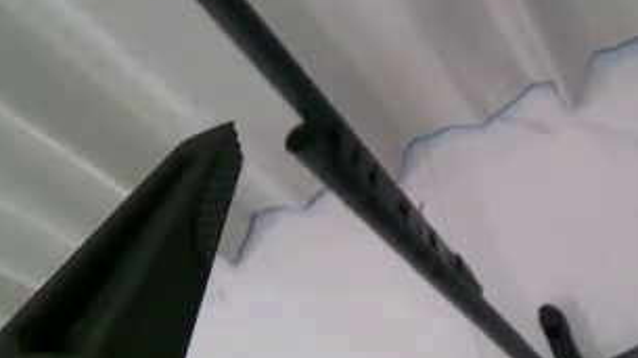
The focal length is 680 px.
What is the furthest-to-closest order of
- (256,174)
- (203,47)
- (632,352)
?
(256,174) > (203,47) > (632,352)

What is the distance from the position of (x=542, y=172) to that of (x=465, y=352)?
0.361 m

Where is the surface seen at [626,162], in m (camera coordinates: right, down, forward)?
(0.542, -0.029, 1.129)

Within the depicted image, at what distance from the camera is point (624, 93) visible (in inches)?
47.59

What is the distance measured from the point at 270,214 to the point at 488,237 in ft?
1.763

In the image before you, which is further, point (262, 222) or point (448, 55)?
point (262, 222)

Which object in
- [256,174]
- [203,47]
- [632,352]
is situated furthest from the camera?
[256,174]

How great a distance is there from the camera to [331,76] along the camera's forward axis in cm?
123.4

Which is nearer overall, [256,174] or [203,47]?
[203,47]

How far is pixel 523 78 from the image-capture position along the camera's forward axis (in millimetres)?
1306

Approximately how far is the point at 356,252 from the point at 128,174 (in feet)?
1.475

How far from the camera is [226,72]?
1.201 meters

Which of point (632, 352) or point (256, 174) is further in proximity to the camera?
point (256, 174)

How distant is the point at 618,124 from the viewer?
1.182 metres

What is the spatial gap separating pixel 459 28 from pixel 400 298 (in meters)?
0.503

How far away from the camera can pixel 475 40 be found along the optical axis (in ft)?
4.023

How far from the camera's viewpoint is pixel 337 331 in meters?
1.288

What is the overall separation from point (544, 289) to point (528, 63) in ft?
1.437

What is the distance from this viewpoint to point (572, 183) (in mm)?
1173

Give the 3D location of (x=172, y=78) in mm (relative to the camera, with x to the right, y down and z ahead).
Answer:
(-237, -169, 1202)

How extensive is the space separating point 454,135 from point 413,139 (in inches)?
3.59

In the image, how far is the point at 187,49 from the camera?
1157mm

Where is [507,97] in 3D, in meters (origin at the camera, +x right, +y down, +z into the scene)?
(0.381, -0.165, 1.331)
